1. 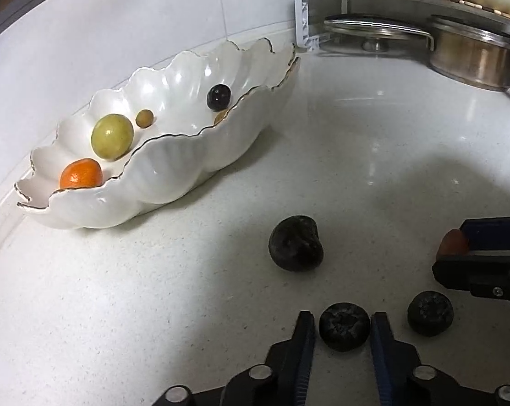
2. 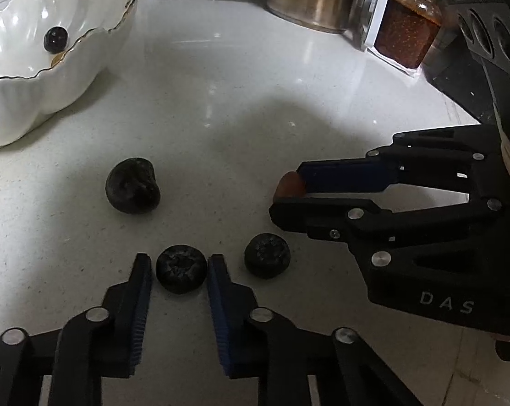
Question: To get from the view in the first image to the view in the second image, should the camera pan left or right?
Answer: right

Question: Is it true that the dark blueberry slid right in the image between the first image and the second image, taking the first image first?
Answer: no

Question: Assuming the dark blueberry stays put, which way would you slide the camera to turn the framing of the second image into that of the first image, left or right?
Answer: left

